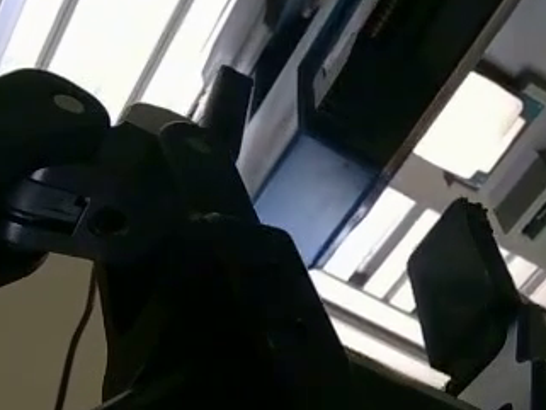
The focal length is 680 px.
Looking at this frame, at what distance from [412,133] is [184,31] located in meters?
0.172

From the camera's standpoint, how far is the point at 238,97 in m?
0.144

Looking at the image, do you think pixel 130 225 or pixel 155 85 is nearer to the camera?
pixel 130 225

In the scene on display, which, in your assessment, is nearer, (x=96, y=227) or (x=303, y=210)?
(x=96, y=227)

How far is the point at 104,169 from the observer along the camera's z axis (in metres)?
0.104

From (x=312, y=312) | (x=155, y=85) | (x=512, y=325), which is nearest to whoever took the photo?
(x=312, y=312)

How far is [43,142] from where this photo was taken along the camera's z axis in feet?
0.320

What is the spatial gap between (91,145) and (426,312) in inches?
3.16

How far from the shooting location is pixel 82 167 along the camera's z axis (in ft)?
0.335

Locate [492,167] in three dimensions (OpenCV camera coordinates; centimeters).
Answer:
(9.4, -1.6, 28.3)

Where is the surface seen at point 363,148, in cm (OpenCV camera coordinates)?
(1.8, -1.1, 13.2)

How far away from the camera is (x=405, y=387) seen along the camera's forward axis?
0.306ft

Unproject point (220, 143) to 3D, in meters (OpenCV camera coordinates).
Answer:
(-0.009, -0.011, 0.122)

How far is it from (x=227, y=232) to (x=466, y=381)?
57 mm

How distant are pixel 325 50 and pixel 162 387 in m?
0.096

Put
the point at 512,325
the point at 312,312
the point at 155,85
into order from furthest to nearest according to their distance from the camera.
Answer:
the point at 155,85, the point at 512,325, the point at 312,312

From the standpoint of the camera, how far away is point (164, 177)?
107 millimetres

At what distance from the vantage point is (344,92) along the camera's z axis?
5.04 inches

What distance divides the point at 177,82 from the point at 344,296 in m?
0.137

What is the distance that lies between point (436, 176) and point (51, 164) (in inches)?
8.78

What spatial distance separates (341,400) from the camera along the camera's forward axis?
0.252 ft

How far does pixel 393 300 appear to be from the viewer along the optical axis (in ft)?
1.135

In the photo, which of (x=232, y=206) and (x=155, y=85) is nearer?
(x=232, y=206)
